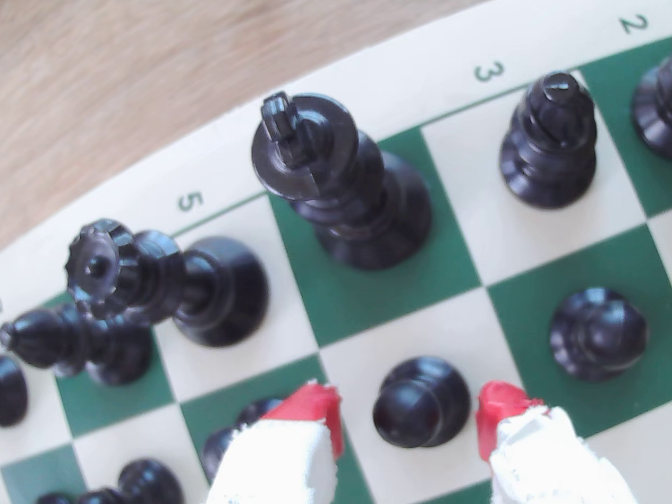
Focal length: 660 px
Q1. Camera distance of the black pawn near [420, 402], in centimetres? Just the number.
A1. 11.3

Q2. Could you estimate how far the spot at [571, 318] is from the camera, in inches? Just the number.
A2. 4.8

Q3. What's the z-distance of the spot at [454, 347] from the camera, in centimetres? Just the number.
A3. 13.3

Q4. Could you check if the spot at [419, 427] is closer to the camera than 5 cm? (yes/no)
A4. no

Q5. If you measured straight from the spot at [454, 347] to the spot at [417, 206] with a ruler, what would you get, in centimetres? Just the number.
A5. 3.0

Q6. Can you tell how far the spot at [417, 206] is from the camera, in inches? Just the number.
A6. 5.3

